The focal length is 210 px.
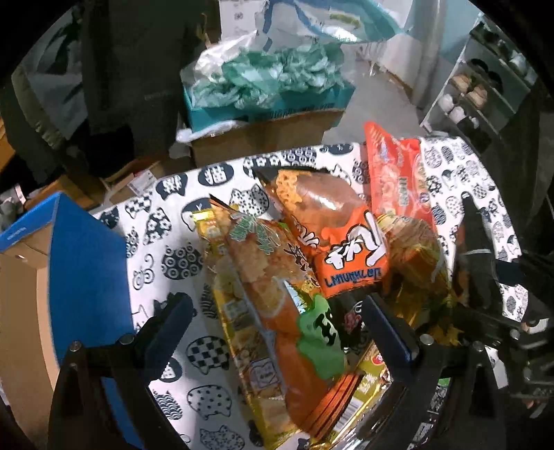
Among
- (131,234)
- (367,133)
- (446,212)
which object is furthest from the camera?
(446,212)

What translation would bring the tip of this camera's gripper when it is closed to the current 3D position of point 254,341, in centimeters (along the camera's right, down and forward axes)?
(-1.5, 4.5, 1.1)

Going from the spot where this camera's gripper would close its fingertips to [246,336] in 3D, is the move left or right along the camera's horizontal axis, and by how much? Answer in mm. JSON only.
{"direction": "left", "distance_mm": 22}

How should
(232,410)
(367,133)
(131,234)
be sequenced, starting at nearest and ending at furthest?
(232,410) < (131,234) < (367,133)

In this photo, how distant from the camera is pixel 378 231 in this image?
15.2 cm

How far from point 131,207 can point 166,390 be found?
19.5 centimetres

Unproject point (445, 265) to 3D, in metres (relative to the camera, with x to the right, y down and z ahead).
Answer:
(0.159, 0.030, 0.150)

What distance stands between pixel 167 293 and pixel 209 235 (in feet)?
0.214

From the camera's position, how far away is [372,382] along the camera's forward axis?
0.126 metres

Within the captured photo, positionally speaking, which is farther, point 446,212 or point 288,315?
point 446,212

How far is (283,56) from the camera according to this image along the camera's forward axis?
290mm

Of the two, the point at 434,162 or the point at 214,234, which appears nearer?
the point at 214,234

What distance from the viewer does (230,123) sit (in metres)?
0.322

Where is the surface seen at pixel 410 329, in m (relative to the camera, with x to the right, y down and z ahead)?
(0.058, 0.041, 0.070)

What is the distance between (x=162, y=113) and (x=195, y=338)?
0.310m

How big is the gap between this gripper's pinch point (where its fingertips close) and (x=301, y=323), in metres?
0.030

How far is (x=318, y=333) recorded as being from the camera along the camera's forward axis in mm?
108

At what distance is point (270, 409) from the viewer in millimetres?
120

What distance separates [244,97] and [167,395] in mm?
381

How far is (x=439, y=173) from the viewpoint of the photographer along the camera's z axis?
0.261 metres

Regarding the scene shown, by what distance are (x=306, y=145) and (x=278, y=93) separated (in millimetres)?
234

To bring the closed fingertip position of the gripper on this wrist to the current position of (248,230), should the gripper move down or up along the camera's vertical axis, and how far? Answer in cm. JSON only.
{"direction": "up", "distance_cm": 3.7}

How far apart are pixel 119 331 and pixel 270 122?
0.396 metres

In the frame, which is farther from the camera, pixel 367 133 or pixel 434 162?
pixel 434 162

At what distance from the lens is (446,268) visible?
0.495 ft

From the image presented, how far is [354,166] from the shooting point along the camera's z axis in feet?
0.793

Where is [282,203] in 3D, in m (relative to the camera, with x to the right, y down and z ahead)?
(0.005, -0.022, 0.155)
